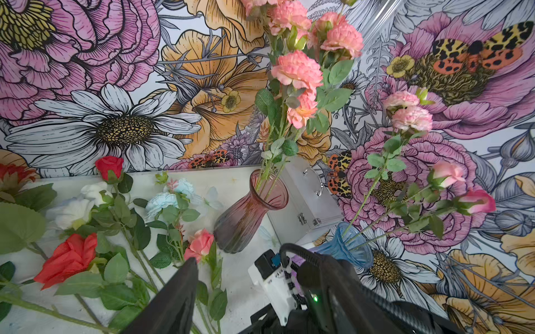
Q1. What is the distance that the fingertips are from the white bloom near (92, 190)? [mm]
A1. The white bloom near (92, 190) is located 449 mm from the end effector's fingertips.

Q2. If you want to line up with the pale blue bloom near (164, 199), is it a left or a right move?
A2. Relative to the end effector, the pale blue bloom near (164, 199) falls on the left.

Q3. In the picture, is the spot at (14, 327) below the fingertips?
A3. Yes.

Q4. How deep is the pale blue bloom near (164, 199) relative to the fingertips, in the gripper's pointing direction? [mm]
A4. The gripper's remaining advance to be level with the pale blue bloom near (164, 199) is 287 mm.

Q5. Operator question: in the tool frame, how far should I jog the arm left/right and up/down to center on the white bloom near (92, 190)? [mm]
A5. To center the white bloom near (92, 190) on the tool axis, the gripper moves 346 mm left and 134 mm down.

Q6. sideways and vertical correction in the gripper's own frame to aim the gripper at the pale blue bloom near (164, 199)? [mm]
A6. To line the gripper up with the pale blue bloom near (164, 199) in its own frame, it should move 224 mm left and 181 mm down.

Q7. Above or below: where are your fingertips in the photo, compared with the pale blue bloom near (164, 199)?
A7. In the photo, the fingertips are below the pale blue bloom near (164, 199).

